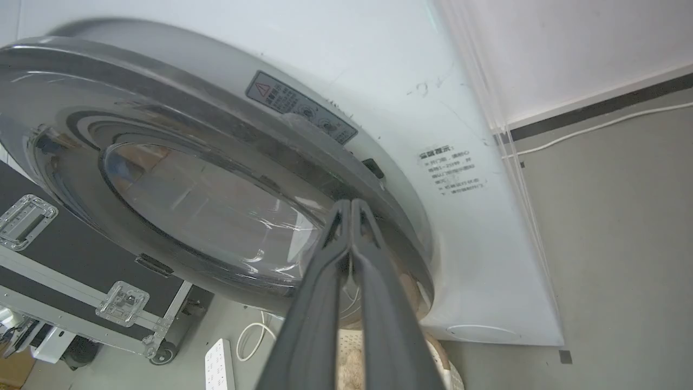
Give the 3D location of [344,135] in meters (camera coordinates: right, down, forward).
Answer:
(0.000, -0.044, 0.207)

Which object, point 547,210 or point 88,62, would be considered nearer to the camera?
point 88,62

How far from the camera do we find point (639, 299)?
1.361ft

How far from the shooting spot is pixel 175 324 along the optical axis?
114.5 cm

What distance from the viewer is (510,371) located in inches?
18.10

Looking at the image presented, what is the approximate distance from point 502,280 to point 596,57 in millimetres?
619

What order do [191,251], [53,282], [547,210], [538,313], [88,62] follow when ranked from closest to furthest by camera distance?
1. [88,62]
2. [538,313]
3. [191,251]
4. [547,210]
5. [53,282]

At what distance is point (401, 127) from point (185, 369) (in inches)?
51.48

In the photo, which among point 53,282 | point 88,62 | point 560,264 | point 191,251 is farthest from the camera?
point 53,282

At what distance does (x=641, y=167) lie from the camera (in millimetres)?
532

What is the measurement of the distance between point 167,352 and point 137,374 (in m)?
0.346

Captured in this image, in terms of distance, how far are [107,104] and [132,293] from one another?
1.117 meters

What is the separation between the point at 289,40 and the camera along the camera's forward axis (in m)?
0.142

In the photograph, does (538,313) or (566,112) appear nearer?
(538,313)

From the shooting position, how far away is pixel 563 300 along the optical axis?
18.82 inches

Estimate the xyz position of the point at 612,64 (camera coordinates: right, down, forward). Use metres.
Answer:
(0.596, -0.285, 0.564)

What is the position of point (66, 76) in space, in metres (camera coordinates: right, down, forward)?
(-0.130, -0.054, 0.117)

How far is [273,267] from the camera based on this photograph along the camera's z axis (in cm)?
44.6

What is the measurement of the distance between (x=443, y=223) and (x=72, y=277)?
3.815 feet

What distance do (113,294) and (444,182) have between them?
1.182m

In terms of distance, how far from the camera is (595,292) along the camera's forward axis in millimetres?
458

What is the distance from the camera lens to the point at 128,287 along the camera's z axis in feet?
3.071

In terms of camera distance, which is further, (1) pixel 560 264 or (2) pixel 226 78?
(1) pixel 560 264
